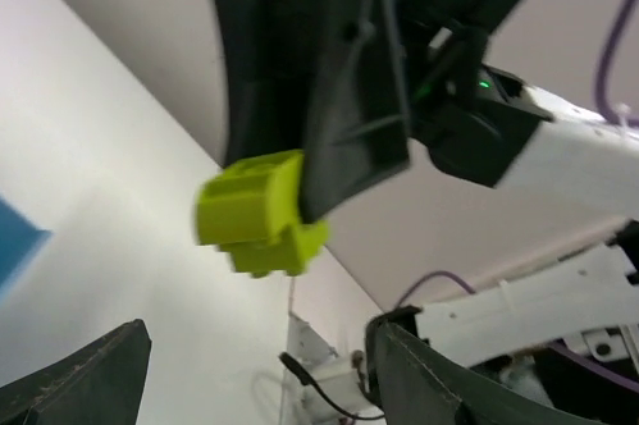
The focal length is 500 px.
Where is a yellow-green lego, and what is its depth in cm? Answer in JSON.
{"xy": [249, 219], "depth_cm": 17.1}
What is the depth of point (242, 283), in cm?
60.1
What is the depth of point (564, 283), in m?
0.44
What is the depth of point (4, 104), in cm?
42.2
